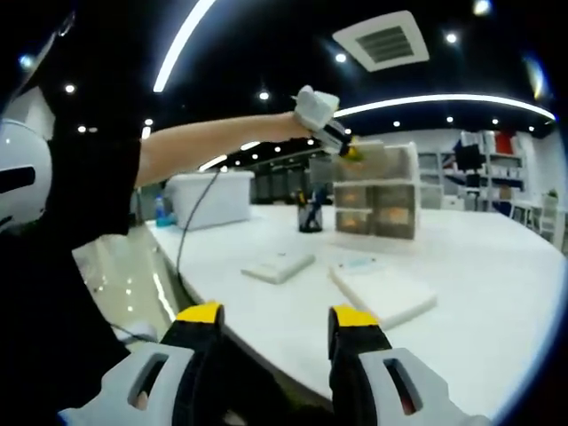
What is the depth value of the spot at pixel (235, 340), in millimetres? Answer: 161 millimetres.
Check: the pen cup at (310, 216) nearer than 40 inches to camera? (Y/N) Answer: Y.
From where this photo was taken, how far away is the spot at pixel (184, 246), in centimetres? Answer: 51 centimetres.
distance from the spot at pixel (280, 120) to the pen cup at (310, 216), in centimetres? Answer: 31 centimetres.
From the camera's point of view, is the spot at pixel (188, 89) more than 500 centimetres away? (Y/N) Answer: N.
